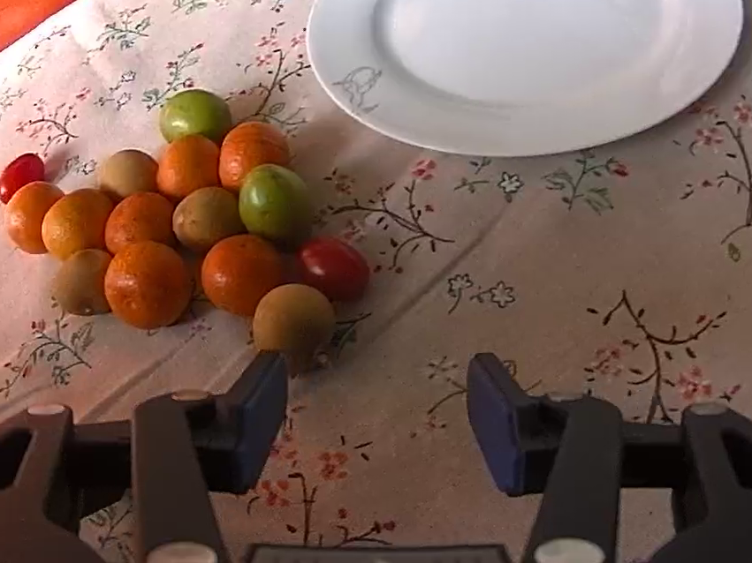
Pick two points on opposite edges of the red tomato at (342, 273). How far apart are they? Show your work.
Actual size ≈ 2.7 cm
Edges: (300, 248), (366, 288)
Apparent size = √((366 − 300)² + (288 − 248)²) = 77 px
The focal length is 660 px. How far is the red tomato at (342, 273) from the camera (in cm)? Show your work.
Depth = focal length × actual size ÷ apparent size = 660 × 2.7 ÷ 77 = 23.1 cm
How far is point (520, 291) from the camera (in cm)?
21.6
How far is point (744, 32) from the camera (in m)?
0.254
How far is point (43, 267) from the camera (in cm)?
27.3
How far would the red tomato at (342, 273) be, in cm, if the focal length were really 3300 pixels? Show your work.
Depth = focal length × actual size ÷ apparent size = 3300 × 2.7 ÷ 77 = 115.7 cm
